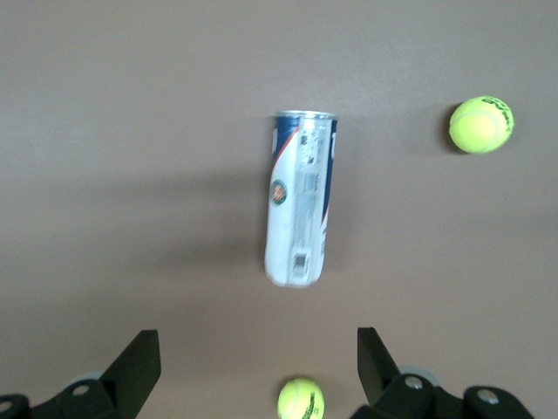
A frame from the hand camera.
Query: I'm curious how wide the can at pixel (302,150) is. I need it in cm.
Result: 7 cm
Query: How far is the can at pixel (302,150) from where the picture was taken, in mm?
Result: 379 mm
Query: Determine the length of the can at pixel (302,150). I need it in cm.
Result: 21 cm
